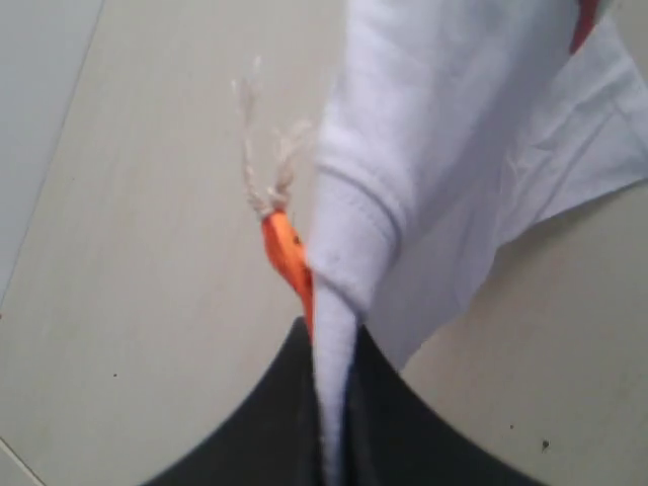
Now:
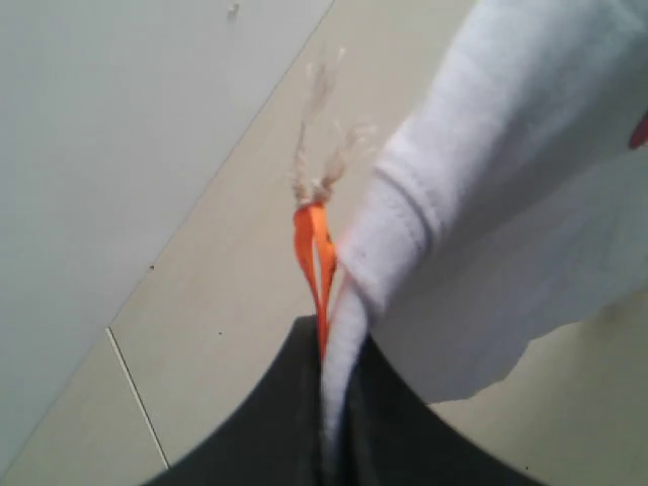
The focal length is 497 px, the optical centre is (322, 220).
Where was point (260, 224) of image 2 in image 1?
[123, 228]
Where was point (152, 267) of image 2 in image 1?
[0, 316]
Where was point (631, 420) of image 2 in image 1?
[612, 341]
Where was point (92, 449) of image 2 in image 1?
out of view
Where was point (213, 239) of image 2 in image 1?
[66, 262]
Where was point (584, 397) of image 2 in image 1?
[556, 330]
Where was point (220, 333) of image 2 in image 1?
[115, 374]
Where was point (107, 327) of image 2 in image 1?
out of view
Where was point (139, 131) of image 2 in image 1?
out of view
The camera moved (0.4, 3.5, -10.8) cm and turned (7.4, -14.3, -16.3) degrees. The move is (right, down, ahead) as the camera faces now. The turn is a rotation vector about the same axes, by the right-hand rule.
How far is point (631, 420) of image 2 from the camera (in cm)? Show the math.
Same point in image 1: (612, 341)
Lens distortion: small
With the camera's turn undone = (612, 341) rotated by (-7.4, 14.3, 16.3) degrees = (762, 564)
Shift in y = 564 − 420 = 144 px
Pixels from centre = 564 − 220 = 344 px
Depth = (focal length × move down − pixels from centre × move ahead) / shift = (497 × 3.5 − 344 × (-10.8)) / 144 = (1739.5 − (-3715.2)) / 144 = 5454.7 / 144 = 37.9 cm
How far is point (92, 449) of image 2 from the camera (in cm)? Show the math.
Same point in image 1: out of view, so can't triangulate
Estimated depth ≈ 74.6 cm
